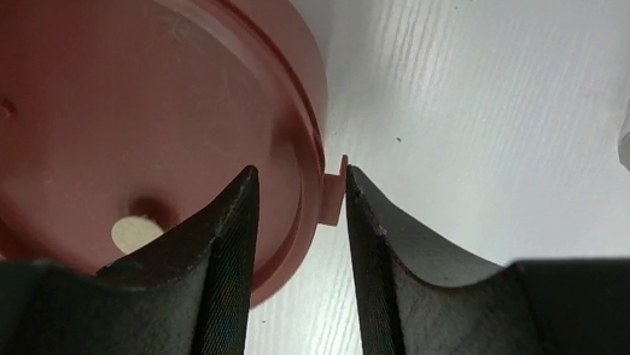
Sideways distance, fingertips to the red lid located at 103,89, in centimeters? It comes to 6 cm left.
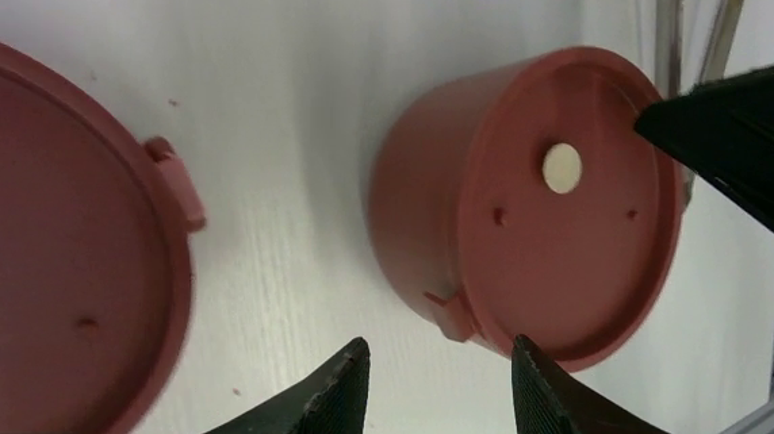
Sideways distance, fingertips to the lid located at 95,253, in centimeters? It comes to 11 cm left.
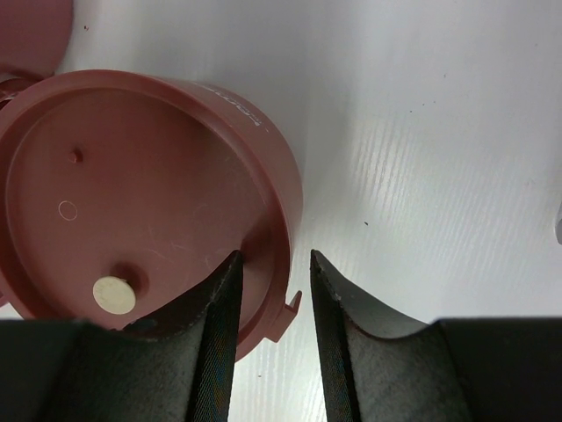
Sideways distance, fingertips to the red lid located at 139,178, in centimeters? It comes to 6 cm left.
